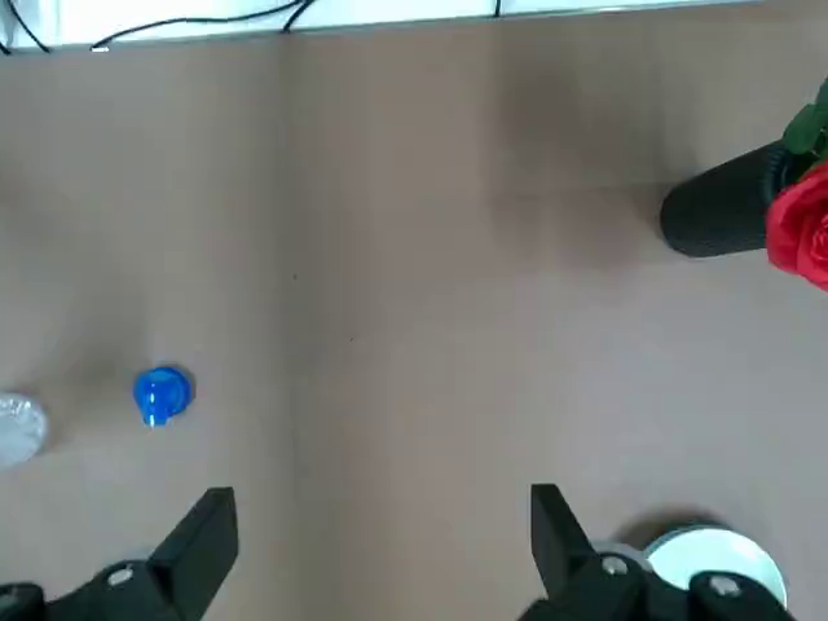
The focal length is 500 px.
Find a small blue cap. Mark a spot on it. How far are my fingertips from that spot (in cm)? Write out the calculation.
Where the fingertips would meet: at (388, 488), depth ≈ 15.6 cm
Small blue cap: at (162, 393), depth ≈ 60.0 cm
Forward = object depth - fingertip depth = 60.0 - 15.6 = 44.4 cm
Right of the fingertips ≈ -29.6 cm
Down from the fingertips ≈ 4.3 cm
Distance = sqrt(forward^2 + right^2 + down^2) = sqrt(44.4^2 + (-29.6)^2 + 4.3^2) = 53.5 cm
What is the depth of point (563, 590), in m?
0.082
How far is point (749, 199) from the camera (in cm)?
45.5
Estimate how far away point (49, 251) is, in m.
0.619
